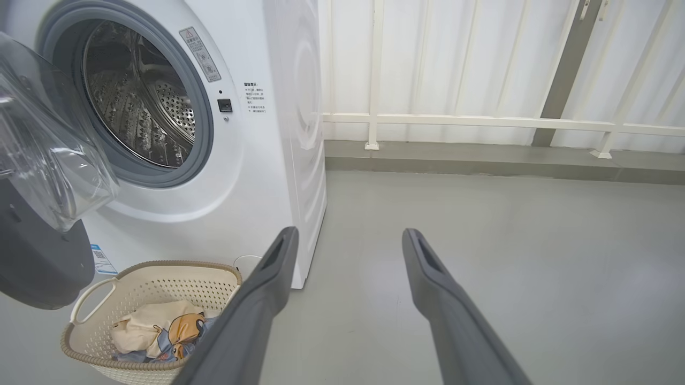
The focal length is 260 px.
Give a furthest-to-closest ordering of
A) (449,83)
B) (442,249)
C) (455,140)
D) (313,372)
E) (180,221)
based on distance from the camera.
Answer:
(455,140) → (449,83) → (442,249) → (180,221) → (313,372)

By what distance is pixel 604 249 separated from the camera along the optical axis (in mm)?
747

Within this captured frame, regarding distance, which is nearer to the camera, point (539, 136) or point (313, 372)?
point (313, 372)

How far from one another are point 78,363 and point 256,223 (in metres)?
0.46

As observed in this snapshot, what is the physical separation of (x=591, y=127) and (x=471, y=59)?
0.59 metres

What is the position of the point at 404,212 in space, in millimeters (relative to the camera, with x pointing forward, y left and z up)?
(955, -230, -75)

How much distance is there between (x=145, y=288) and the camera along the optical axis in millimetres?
568

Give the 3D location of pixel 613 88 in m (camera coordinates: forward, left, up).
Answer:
(1.023, -1.105, 0.417)

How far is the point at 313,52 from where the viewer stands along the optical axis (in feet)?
2.01

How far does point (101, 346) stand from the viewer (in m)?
0.48

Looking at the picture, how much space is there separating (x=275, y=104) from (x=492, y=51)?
104.2cm

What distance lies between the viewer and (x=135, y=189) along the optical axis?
54.7 centimetres

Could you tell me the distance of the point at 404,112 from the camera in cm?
123.6

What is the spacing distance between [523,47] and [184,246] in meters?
1.35

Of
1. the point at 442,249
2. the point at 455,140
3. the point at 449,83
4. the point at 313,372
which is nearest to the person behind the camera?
the point at 313,372

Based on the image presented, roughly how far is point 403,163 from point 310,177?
0.68m

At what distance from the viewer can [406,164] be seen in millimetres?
1240

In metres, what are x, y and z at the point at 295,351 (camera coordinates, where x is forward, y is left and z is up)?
(0.527, 0.089, -0.316)

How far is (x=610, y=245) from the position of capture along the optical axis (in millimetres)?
761

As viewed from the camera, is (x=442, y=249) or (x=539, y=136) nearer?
(x=442, y=249)

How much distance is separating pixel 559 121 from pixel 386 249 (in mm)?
1015

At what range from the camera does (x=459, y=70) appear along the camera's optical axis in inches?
43.52

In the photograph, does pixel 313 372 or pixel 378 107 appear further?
pixel 378 107
